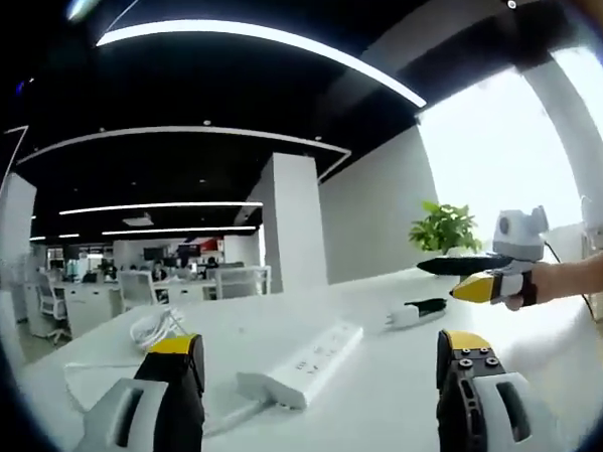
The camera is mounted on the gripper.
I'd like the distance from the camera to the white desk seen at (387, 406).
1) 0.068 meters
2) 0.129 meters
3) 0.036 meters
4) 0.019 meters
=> 2)
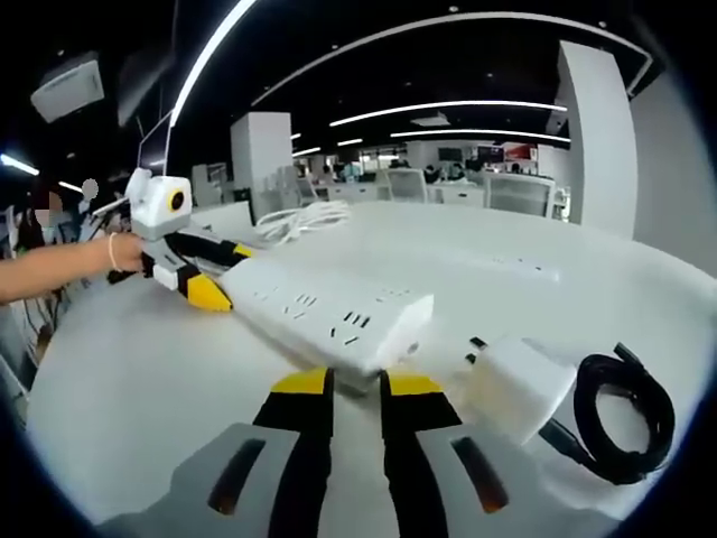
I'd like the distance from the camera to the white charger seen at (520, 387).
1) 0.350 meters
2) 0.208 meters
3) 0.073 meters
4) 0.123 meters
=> 3)
